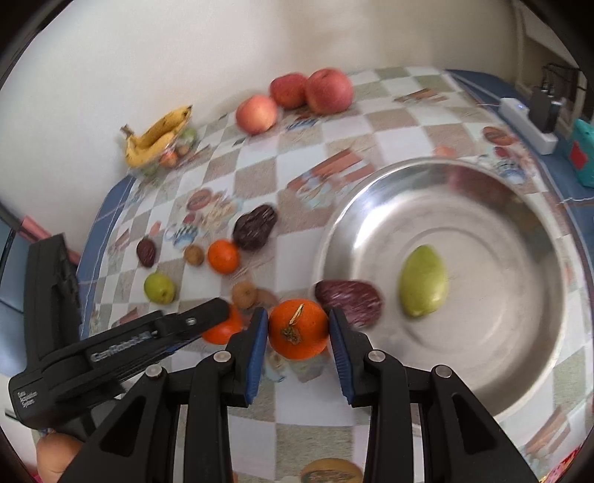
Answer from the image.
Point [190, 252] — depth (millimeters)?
251
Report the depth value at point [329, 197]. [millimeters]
239
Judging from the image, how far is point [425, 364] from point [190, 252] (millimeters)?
267
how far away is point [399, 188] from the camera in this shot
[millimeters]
195
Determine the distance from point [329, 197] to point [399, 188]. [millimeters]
77
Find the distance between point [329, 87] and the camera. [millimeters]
266
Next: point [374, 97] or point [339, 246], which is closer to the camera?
point [339, 246]
